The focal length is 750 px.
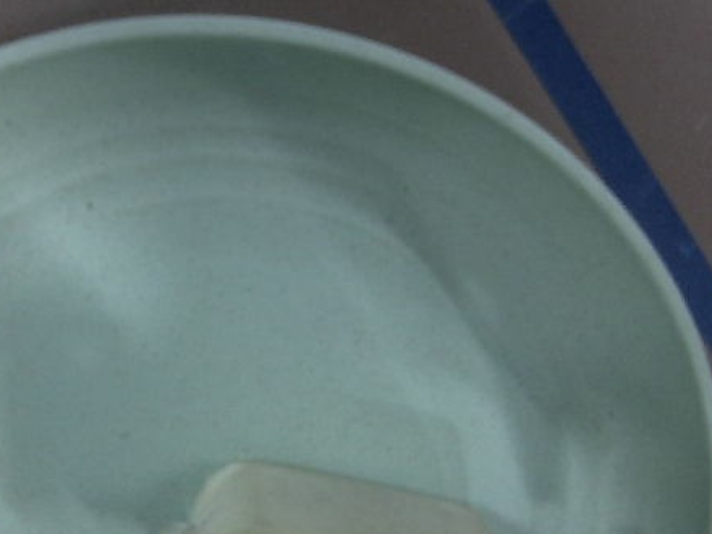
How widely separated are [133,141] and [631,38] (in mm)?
103

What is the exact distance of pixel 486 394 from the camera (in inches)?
6.41

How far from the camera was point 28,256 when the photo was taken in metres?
0.14

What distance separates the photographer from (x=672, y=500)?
6.14 inches

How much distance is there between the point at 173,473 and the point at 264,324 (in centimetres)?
3.7

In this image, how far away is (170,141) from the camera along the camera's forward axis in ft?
0.46

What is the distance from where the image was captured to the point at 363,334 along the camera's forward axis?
0.514ft

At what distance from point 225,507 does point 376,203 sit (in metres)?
0.07

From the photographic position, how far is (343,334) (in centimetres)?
15.6

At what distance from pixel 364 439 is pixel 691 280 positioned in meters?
0.08

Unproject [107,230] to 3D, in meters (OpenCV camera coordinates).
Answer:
(-0.048, -0.007, 0.144)

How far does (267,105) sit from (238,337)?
0.155 feet

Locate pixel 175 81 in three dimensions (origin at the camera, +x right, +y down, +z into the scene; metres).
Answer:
(-0.031, -0.032, 0.129)

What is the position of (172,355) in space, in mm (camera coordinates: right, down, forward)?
(-38, 18, 151)

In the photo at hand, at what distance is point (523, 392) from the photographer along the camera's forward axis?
0.16 meters

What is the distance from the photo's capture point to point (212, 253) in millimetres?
149

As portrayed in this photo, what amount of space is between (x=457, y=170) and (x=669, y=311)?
0.157 feet

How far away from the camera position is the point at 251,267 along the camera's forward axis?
15.1 centimetres
